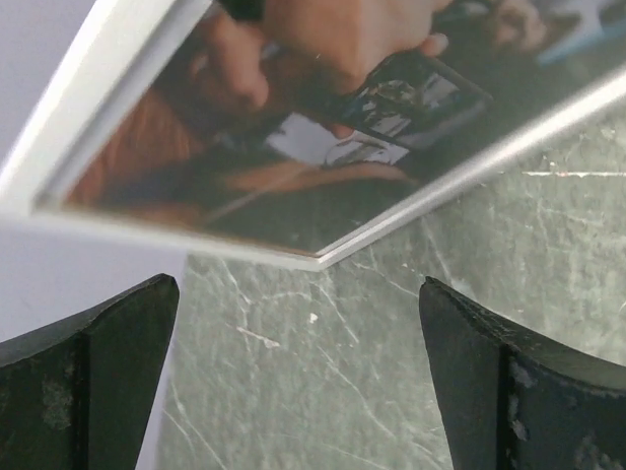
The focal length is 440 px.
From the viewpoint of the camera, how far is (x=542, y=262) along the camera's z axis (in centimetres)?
38.3

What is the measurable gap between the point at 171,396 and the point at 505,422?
690 mm

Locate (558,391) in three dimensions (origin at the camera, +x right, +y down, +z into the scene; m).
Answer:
(0.037, 0.024, 0.065)

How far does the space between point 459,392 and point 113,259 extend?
60.1cm

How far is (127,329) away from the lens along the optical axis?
0.362ft

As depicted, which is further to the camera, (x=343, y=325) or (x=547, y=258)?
(x=343, y=325)

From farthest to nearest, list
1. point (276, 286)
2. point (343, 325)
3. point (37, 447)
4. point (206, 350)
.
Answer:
point (206, 350) → point (276, 286) → point (343, 325) → point (37, 447)

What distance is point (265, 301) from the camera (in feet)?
1.911

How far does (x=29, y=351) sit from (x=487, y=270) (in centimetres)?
39.4

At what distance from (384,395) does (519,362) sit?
41.1 cm

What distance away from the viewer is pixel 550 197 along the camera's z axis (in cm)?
38.4

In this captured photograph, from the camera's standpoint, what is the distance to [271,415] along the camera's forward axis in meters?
0.555

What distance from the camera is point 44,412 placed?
0.254 feet

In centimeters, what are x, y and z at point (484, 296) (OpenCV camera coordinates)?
(16.1, 5.8, 41.0)

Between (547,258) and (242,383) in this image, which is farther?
(242,383)

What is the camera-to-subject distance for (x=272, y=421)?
0.552 metres

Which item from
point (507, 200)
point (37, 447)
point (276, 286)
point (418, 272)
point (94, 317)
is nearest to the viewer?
point (37, 447)

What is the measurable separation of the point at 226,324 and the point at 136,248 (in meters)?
0.176

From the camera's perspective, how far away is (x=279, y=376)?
1.815ft

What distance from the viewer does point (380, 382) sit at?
0.466 m

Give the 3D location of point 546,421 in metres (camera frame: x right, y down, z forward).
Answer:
(0.037, 0.030, 0.069)

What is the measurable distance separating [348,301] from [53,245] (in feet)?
1.254

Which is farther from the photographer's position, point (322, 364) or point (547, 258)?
point (322, 364)
